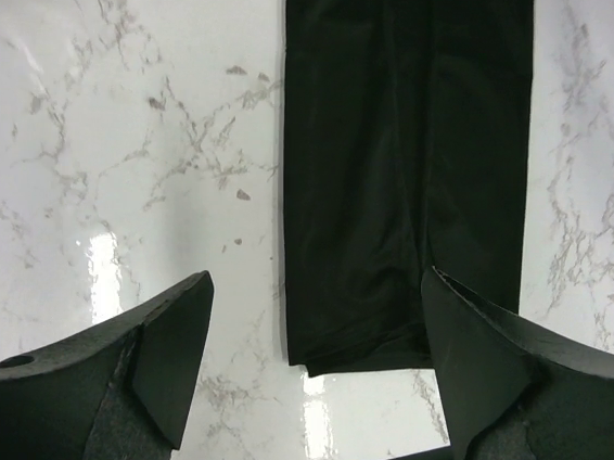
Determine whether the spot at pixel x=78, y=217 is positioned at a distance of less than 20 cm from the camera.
No.
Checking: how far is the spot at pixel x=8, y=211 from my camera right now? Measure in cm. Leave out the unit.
26.8
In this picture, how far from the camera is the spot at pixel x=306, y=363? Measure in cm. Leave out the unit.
32.1
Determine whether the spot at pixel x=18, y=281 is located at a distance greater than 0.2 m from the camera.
Yes.
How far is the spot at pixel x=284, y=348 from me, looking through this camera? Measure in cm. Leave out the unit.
32.0
